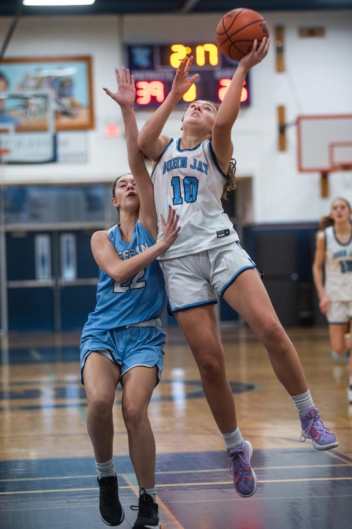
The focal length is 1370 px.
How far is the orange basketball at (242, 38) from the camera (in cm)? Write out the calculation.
Opposite edges: (219, 50), (263, 17)
Real size ≈ 26.6 cm
Size in the image = √((263 − 219)² + (50 − 17)²) = 55 px
Distance = focal length × real size / size in the image = 1370 × 26.6 / 55 = 662.6 cm
